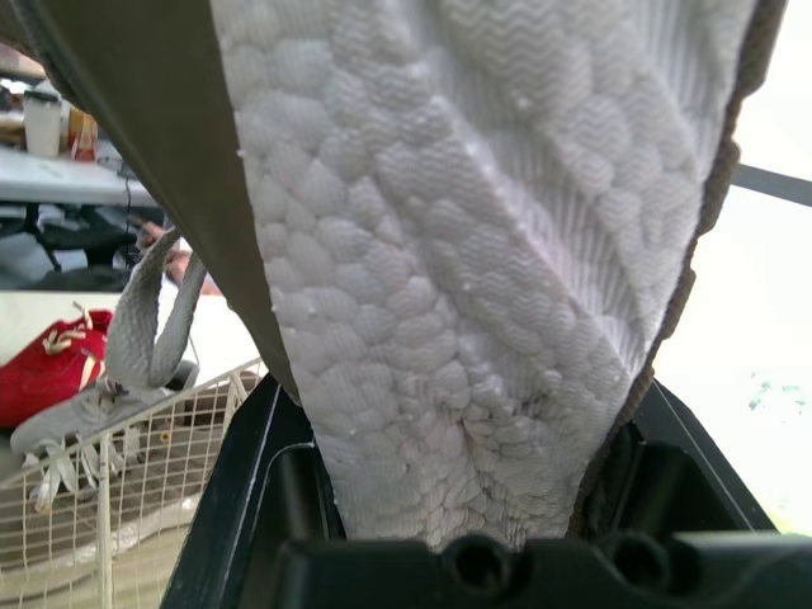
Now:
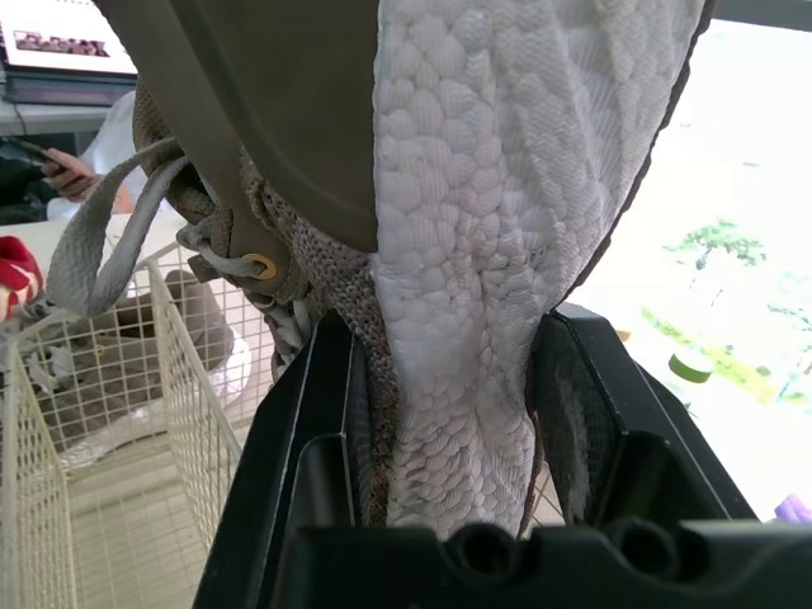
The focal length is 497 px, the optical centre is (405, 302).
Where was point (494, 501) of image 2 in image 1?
out of view
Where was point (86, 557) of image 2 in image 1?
out of view
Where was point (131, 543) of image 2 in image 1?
out of view
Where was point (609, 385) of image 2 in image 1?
on the gripper
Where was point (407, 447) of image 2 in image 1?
out of view
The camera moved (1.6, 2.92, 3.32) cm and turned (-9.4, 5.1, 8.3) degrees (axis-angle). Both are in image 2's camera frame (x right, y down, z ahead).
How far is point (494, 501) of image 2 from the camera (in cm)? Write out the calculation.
In image 1: out of view, so can't triangulate
Depth ≈ 10.5 cm
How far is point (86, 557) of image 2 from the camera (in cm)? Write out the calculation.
In image 1: out of view, so can't triangulate
Depth ≈ 31.9 cm
